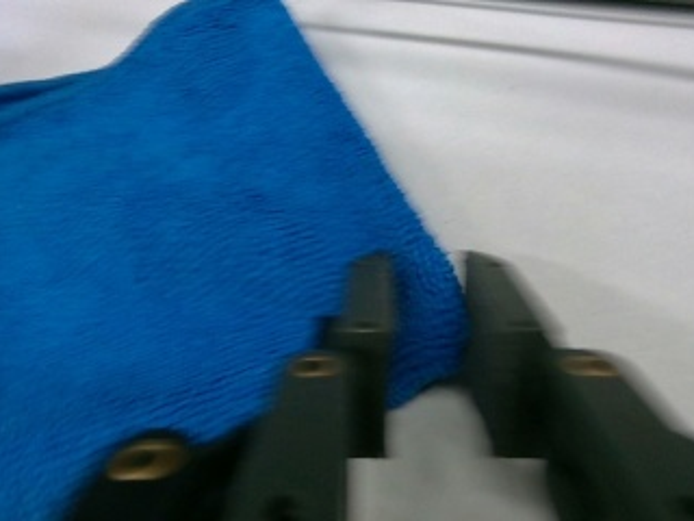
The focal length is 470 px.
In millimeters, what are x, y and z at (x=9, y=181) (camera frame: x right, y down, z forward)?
(-122, -29, 179)

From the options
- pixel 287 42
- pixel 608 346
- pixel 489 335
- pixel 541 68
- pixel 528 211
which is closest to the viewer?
pixel 489 335

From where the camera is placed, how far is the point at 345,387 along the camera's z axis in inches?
2.49

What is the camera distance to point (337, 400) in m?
0.060

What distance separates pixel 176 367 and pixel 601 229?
0.104 m

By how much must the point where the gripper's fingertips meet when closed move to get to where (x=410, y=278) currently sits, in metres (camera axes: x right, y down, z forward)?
(-0.004, -0.003, -0.015)

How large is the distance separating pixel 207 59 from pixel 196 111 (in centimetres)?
2.0

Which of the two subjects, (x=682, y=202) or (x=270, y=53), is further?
(x=270, y=53)

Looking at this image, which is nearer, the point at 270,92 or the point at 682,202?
the point at 682,202

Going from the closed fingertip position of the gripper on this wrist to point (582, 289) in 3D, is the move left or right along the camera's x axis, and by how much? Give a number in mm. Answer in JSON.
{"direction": "right", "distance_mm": 38}

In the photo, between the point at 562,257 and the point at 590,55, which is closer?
the point at 562,257

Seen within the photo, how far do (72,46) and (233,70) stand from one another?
0.113 m

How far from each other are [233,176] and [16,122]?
4.32 inches

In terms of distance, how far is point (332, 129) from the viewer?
14.0 centimetres

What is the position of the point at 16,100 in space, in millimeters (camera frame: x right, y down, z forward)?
(-131, -64, 197)

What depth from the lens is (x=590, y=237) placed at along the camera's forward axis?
11.2cm

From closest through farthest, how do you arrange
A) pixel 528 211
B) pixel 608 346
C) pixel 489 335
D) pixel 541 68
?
pixel 489 335, pixel 608 346, pixel 528 211, pixel 541 68

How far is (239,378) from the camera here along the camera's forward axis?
9.8cm

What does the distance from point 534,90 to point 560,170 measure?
0.031 meters

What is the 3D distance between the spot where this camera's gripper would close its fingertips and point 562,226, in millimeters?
40

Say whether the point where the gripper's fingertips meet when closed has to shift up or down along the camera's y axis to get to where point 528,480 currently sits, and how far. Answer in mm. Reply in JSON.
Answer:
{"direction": "down", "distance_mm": 35}

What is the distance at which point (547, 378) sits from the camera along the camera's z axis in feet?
0.219

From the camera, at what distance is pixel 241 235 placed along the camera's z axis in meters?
0.126

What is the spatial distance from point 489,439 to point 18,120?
208 mm

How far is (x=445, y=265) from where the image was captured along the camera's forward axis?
0.311ft

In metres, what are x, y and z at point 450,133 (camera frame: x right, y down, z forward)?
(0.031, -0.038, 0.140)

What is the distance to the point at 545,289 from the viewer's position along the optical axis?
10.9 cm
